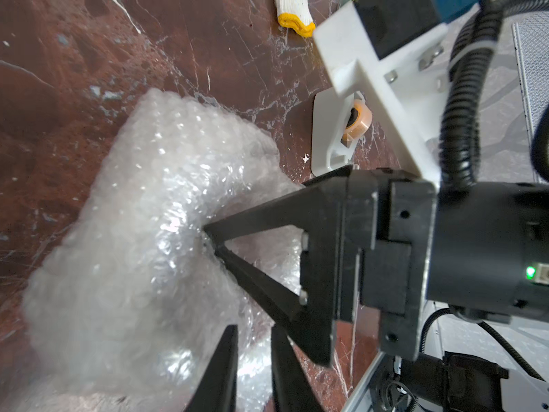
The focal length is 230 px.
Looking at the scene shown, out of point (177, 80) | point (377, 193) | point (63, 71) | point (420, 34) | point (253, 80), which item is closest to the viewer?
point (377, 193)

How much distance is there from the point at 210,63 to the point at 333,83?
0.145m

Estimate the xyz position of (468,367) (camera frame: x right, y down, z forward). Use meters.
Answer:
(0.273, 0.214, 0.354)

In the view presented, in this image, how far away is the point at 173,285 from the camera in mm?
96

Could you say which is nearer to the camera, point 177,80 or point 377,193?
point 377,193

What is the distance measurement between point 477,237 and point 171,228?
0.126m

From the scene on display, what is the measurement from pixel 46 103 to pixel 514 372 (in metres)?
0.549

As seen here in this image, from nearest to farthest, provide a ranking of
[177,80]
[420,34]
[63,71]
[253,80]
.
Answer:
[420,34]
[63,71]
[177,80]
[253,80]

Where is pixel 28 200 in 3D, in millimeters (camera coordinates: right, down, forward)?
(-135, -3, 113)

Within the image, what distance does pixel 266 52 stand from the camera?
0.268 meters

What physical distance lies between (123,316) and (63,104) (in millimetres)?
129

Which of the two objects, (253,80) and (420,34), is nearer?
(420,34)

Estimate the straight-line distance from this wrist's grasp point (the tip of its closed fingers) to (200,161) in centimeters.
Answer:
7.5

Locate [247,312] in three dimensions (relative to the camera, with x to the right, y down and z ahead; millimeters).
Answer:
(-14, 51, 119)

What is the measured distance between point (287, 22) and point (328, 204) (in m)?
0.301

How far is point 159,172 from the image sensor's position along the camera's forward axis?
0.095 m

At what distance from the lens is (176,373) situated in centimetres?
9.3

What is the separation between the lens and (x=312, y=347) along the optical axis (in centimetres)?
9.1

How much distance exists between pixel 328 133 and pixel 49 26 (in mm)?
272

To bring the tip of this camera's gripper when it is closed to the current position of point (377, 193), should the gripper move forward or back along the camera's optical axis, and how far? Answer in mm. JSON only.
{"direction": "back", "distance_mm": 19}

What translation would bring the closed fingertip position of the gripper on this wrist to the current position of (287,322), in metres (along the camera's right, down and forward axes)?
(0.014, -0.005, 0.002)

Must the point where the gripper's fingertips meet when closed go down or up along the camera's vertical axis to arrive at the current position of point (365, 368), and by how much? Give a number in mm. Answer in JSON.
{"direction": "down", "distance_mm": 183}

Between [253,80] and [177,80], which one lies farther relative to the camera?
[253,80]

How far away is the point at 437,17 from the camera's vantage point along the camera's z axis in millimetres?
98

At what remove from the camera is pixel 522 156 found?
1.733 feet

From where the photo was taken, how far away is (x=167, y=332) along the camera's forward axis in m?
0.092

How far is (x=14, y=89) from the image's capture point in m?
0.113
